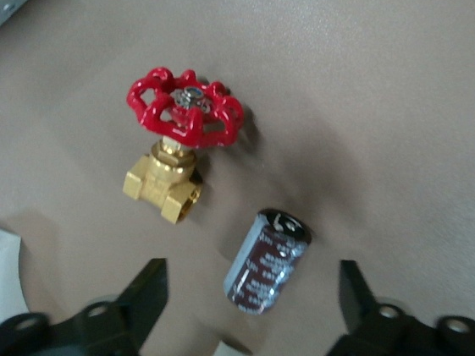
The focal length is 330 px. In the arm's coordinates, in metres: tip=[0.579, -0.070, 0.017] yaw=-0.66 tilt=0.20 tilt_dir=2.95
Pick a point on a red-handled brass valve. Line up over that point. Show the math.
Red-handled brass valve: pixel (206, 118)
Spot straight below the gripper: (253, 280)
Gap right in the image ≈ -0.015 m
Gap up in the image ≈ 0.082 m
Image right, in the arm's axes = (cos(yaw), sin(yaw)) = (cos(-0.66), sin(-0.66)) = (0.790, -0.613)
Image up, in the arm's axes = (-sin(yaw), cos(yaw)) = (0.613, 0.790)
Move = gap right × image right + gap up × image up = -0.015 × (0.790, -0.613) + 0.082 × (0.613, 0.790) = (0.038, 0.074) m
Target = tip + move = (0.579, -0.070) + (0.038, 0.074) = (0.617, 0.004) m
Length of the move = √(0.038² + 0.074²) = 0.083 m
Lined up already (within 0.02 m)? 0.083 ≥ 0.02, so no
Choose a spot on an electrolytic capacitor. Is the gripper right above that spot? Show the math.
Electrolytic capacitor: pixel (277, 239)
Spot straight below the gripper: (253, 280)
Gap right in the image ≈ 0.014 m
Gap up in the image ≈ 0.025 m
Image right, in the arm's axes = (cos(yaw), sin(yaw)) = (cos(-0.66), sin(-0.66)) = (0.790, -0.613)
Image up, in the arm's axes = (-sin(yaw), cos(yaw)) = (0.613, 0.790)
Move = gap right × image right + gap up × image up = 0.014 × (0.790, -0.613) + 0.025 × (0.613, 0.790) = (0.026, 0.011) m
Target = tip + move = (0.579, -0.070) + (0.026, 0.011) = (0.605, -0.059) m
Length of the move = √(0.026² + 0.011²) = 0.028 m
Lined up (within 0.02 m)? 0.028 ≥ 0.02, so no
